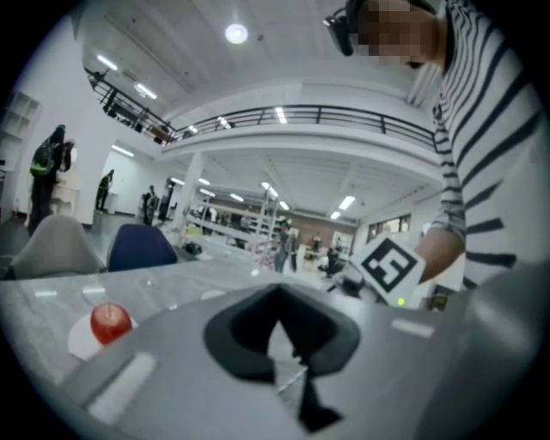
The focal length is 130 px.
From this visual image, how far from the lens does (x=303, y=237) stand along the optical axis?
6189mm

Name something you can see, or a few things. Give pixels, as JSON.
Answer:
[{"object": "wrapper", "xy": [291, 371]}]

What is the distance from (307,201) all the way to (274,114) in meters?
3.625

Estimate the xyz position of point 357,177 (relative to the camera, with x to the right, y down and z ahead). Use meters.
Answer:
(1.952, -1.017, 2.740)

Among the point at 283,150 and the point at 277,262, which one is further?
the point at 277,262

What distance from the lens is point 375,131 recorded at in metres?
1.813

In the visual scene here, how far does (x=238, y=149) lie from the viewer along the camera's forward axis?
235.6 centimetres

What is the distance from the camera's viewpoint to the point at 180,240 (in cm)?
270.0

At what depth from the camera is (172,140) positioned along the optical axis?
12.022ft

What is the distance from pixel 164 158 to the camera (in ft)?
10.823

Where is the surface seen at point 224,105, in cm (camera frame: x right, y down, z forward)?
(-189.0, -422.8, 366.3)

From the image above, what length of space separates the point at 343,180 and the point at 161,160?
5811 mm

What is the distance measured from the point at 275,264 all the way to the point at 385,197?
363.9 cm

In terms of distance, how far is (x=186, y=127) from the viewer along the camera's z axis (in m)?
3.444

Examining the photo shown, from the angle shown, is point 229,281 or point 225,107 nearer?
point 229,281

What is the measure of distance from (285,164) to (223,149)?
1.489 m

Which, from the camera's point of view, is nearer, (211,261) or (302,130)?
(211,261)

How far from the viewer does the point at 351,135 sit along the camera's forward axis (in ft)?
5.323
